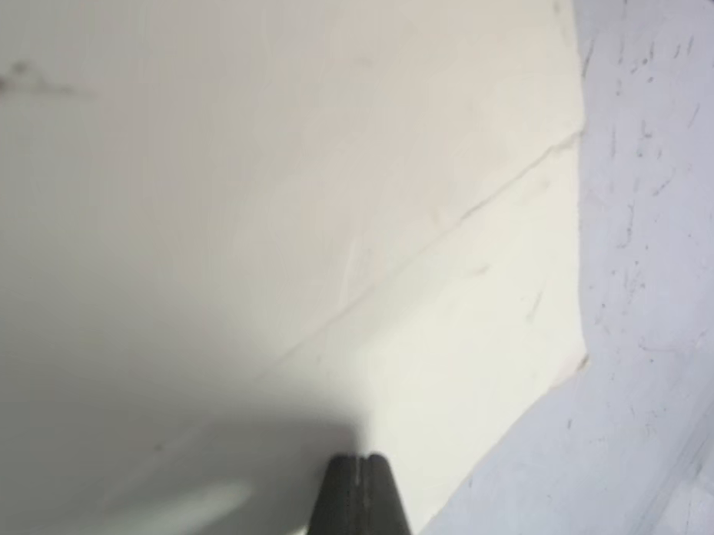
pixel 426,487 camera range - 5 inches
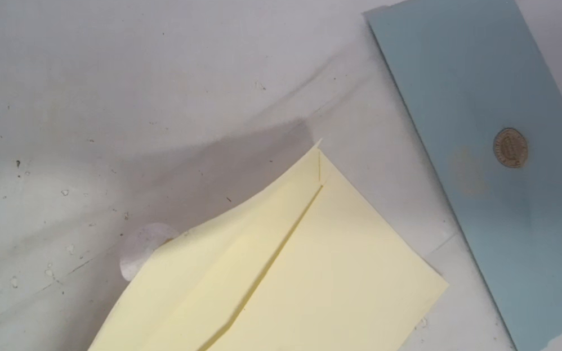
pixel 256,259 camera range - 9 inches
